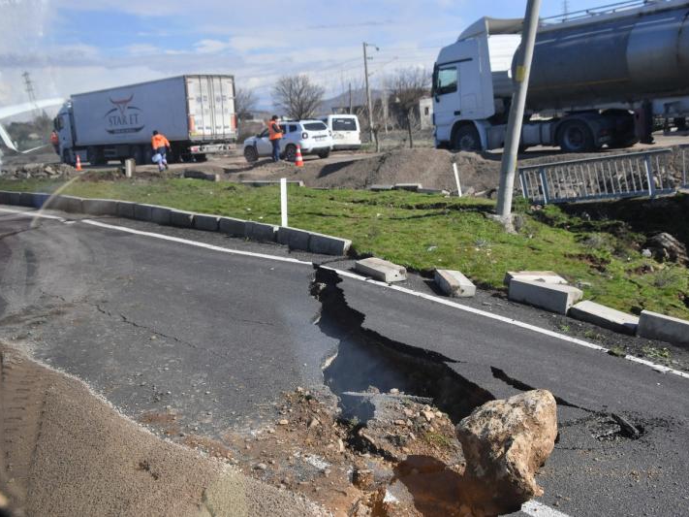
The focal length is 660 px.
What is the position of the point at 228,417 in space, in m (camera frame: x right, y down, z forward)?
(-0.84, 1.14, 4.72)

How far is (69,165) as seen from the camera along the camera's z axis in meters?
28.5

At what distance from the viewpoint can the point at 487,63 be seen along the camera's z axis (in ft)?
74.6

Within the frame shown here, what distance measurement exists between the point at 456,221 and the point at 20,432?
30.6 feet

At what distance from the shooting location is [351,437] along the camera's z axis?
4570 mm

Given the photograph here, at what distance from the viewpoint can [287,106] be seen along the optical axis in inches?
2651

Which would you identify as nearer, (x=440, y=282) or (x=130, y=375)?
(x=130, y=375)

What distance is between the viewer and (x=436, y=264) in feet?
30.8

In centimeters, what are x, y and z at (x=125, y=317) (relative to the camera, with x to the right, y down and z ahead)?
(-234, 63, 702)

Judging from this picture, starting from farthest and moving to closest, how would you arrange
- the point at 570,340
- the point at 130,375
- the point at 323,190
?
1. the point at 323,190
2. the point at 570,340
3. the point at 130,375

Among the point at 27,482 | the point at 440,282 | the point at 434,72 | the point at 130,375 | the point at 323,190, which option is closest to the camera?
the point at 27,482

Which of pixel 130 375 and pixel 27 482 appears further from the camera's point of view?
pixel 130 375

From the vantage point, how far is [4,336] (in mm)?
6233

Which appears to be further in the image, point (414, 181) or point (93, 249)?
point (414, 181)

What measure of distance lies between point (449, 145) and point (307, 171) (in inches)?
232

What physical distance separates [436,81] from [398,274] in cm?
1763

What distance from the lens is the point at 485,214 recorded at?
12.1m

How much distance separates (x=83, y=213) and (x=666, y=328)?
12.1 m

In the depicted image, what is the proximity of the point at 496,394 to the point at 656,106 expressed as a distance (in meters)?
16.7

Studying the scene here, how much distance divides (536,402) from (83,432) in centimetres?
287

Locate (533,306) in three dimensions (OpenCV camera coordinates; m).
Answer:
(2.29, 0.57, 7.89)

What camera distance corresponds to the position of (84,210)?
14.7 m

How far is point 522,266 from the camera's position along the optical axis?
9.39m
